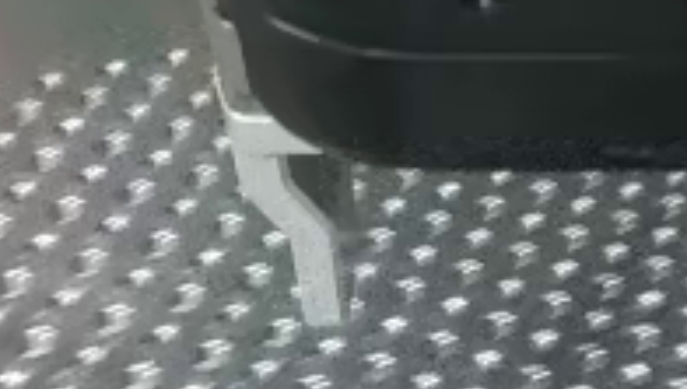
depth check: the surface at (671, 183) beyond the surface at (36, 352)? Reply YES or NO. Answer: YES
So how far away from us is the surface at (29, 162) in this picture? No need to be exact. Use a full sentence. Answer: The photo places the surface at (29, 162) at a depth of 33 centimetres.
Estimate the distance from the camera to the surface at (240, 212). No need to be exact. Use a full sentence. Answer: The z-distance from the camera to the surface at (240, 212) is 33 centimetres.
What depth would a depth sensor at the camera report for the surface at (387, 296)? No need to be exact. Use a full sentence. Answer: The distance from the camera to the surface at (387, 296) is 31 centimetres.
